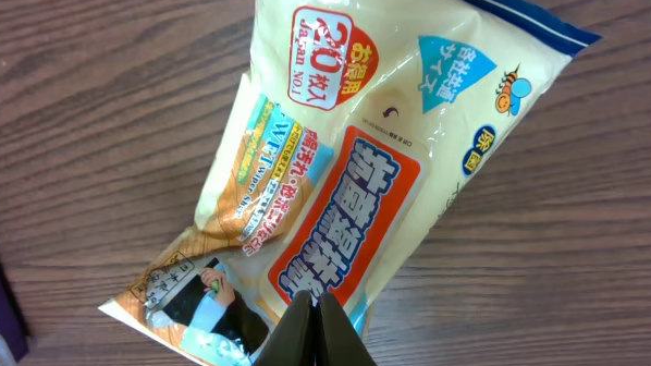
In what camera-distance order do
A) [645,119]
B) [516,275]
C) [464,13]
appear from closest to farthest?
1. [464,13]
2. [645,119]
3. [516,275]

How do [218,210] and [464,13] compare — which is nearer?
[464,13]

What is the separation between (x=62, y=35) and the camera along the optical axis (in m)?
0.172

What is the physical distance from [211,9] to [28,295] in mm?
234

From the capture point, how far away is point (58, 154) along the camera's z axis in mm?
196

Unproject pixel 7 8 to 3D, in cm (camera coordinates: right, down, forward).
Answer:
(-15.9, -8.7, 16.9)

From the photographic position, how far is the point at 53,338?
0.250 m

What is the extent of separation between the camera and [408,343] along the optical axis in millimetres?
220

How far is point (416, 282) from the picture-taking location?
8.04 inches

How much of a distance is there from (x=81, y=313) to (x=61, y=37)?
18.1 cm

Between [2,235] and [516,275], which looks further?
[2,235]

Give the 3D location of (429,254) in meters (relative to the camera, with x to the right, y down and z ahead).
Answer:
(0.057, 0.039, 0.197)

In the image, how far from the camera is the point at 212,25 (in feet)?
0.538

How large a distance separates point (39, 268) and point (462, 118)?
27.2 cm

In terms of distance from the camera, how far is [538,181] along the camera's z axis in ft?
0.580

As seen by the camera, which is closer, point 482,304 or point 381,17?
point 381,17

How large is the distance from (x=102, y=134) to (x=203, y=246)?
3.26 inches

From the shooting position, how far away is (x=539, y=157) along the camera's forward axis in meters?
0.173

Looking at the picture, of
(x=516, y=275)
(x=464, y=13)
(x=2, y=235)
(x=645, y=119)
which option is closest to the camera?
(x=464, y=13)

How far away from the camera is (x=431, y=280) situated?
203 mm

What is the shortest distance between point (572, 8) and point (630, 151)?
7.3 centimetres

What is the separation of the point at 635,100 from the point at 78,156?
28.1 cm

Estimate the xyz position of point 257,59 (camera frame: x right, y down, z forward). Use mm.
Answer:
(-31, -55, 157)
